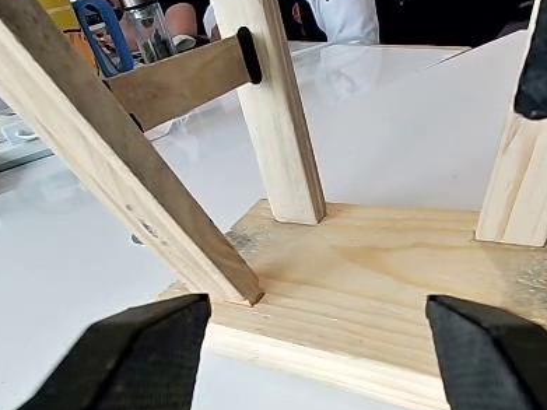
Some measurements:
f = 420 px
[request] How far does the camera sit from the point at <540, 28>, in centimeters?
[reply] 15 centimeters
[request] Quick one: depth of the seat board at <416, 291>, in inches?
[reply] 8 inches
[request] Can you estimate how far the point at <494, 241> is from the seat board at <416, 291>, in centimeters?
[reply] 6 centimeters
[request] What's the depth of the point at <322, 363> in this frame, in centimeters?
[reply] 19 centimeters
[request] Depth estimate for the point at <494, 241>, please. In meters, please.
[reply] 0.22 meters
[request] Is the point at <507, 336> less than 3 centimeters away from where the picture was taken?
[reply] no
